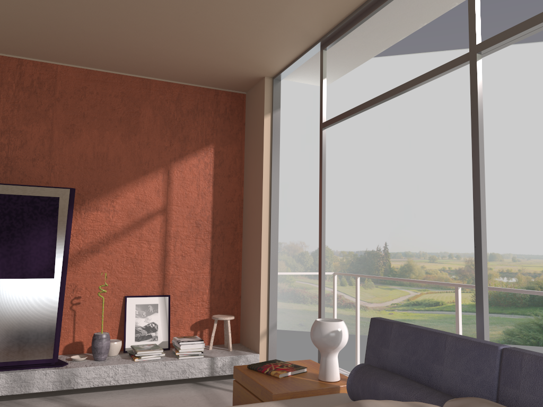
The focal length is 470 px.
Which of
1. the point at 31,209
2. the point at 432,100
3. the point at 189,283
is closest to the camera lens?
the point at 31,209

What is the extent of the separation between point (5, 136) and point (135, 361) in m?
2.47

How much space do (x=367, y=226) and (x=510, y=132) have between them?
283 inches

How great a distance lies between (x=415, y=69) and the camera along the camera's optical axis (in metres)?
21.3

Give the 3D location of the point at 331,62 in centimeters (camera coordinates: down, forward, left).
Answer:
(-139, 462, -59)

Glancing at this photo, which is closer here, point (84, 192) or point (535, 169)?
point (84, 192)

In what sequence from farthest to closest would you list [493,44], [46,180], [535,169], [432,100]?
[432,100] → [535,169] → [46,180] → [493,44]

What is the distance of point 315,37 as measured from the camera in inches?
161

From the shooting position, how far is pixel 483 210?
95.7 inches

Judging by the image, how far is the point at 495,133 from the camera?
20133 millimetres

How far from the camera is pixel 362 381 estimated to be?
7.24 feet

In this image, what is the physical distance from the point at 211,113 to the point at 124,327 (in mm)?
2486

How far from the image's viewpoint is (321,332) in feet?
8.79

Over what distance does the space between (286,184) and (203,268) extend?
57.2 feet

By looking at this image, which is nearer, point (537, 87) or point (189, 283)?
point (189, 283)

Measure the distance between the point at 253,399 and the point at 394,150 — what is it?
19.7m

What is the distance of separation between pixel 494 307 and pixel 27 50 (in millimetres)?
19783

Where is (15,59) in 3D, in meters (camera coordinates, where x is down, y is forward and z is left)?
(-1.41, 4.59, 2.50)

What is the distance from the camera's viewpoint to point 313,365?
3079 millimetres

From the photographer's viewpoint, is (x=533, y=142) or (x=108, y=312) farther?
(x=533, y=142)

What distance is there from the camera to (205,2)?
355cm

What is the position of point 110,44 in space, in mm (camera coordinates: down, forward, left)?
(-1454, 4305, 1473)

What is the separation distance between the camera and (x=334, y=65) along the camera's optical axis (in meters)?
4.69
